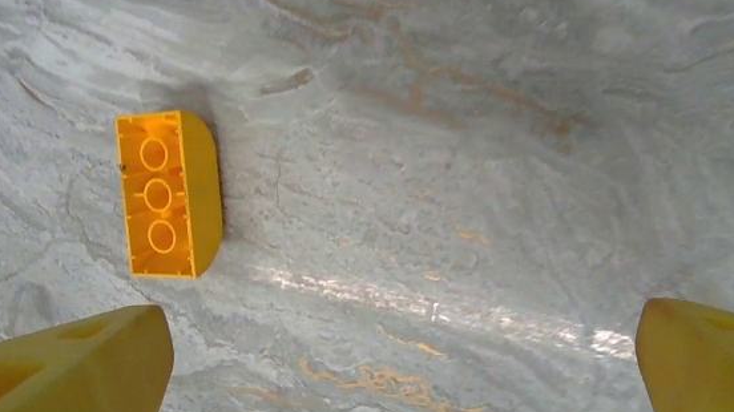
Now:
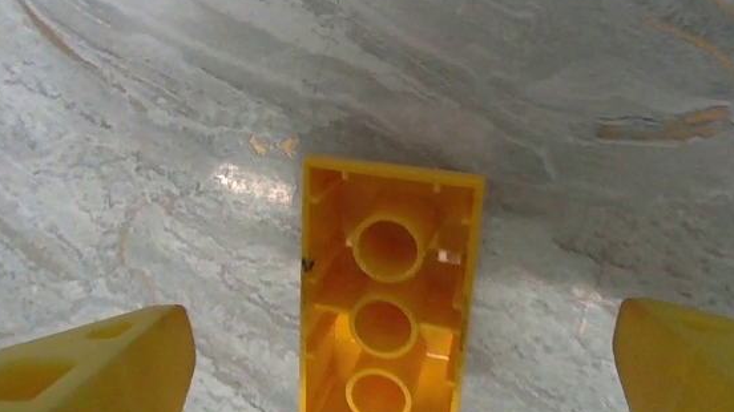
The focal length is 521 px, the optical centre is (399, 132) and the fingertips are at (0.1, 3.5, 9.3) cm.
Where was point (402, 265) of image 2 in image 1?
[160, 161]
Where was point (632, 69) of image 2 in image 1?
[268, 59]
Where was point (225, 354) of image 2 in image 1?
[120, 259]
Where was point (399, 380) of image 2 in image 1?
[169, 224]
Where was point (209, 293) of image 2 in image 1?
[109, 221]
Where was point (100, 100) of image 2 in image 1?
[54, 123]
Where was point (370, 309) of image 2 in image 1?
[151, 186]
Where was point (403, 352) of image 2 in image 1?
[167, 207]
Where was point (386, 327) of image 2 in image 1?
[159, 195]
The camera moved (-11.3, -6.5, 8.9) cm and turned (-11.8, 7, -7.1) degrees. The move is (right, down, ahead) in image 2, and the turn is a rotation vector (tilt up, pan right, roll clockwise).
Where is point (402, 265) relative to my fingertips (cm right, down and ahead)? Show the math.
Match in image 1: (160, 161)
Lens distortion: small
Without the rotation = (160, 161) rotated by (11.8, -7, 7.1) degrees = (78, 15)
Shift in x = 78 - 402 = -324 px
Pixels from centre = 78 - 399 = -321 px
Depth = (focal length · move right - pixels from centre · move ahead) / shift = (521 · (-11.3) - (-321) · 8.9) / (-324) = (-5887.3 - (-2856.9)) / (-324) = -3030.4 / (-324) = 9.4 cm
Right of the camera = (x - centre x) · depth / focal length = (402 - 399) · 9.4 / 521 = 0.1 cm
Down from the camera = (y - centre y) · depth / focal length = (265 - 132) · 9.4 / 521 = 2.4 cm
From the fingertips = (right, down, depth) - fingertips = (0.1, 2.4, 9.4) - (0.1, 3.5, 9.3) = (0.0, -1.1, 0.1) cm
Between the fingers? maybe
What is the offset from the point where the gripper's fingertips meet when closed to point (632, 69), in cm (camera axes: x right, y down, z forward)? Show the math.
Match in image 1: (268, 59)
Lens distortion: small
Without the rotation = (268, 59) rotated by (11.8, -7, 7.1) degrees = (206, -82)
Shift in x = 206 - 632 = -426 px
Pixels from centre = 206 - 399 = -193 px
Depth = (focal length · move right - pixels from centre · move ahead) / shift = (521 · (-11.3) - (-193) · 8.9) / (-426) = (-5887.3 - (-1717.7)) / (-426) = -4169.6 / (-426) = 9.8 cm
Right of the camera = (x - centre x) · depth / focal length = (632 - 399) · 9.8 / 521 = 4.4 cm
Down from the camera = (y - centre y) · depth / focal length = (69 - 132) · 9.8 / 521 = -1.2 cm
From the fingertips = (right, down, depth) - fingertips = (4.4, -1.2, 9.8) - (0.1, 3.5, 9.3) = (4.3, -4.7, 0.5) cm
Between the fingers? no
